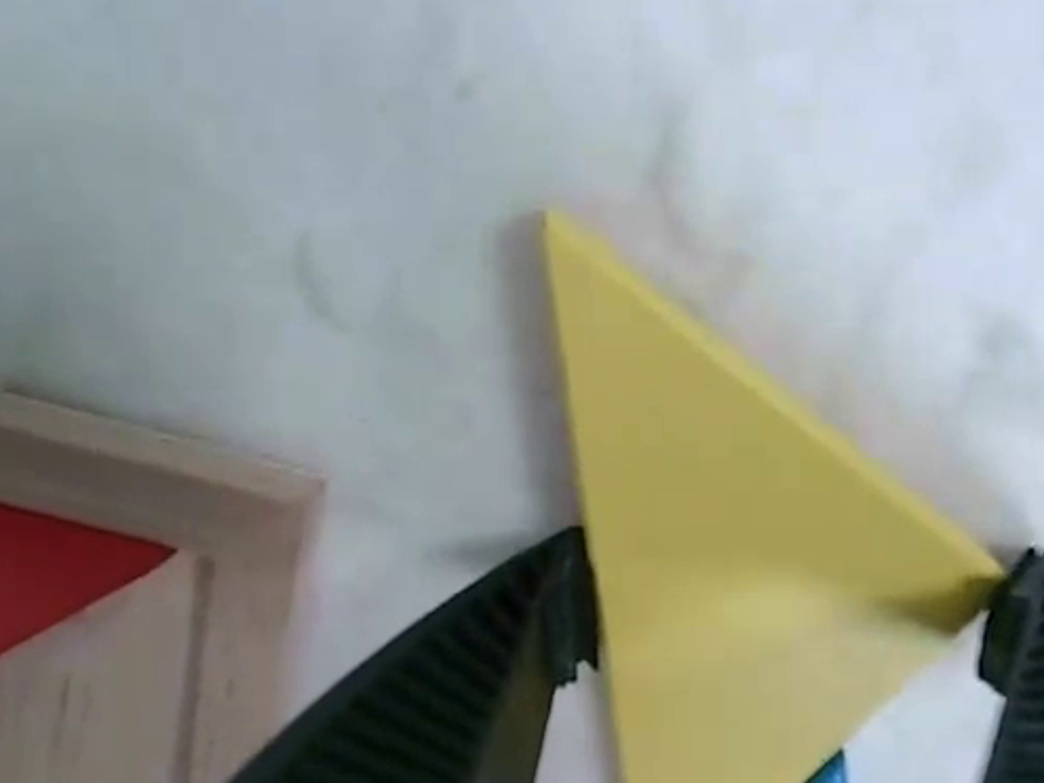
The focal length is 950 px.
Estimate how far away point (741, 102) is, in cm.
10.0
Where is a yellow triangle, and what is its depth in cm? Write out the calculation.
Pixel: (779, 583)
Endpoints: (595, 568), (941, 518)
Size in pixels = sqrt((941 - 595)^2 + (568 - 518)^2) = 350 px
Real size ≈ 4.2 cm
Distance = focal length * real size / size in pixels = 950 * 4.2 / 350 = 11.4 cm
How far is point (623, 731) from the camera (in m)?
0.125
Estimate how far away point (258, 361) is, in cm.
11.3
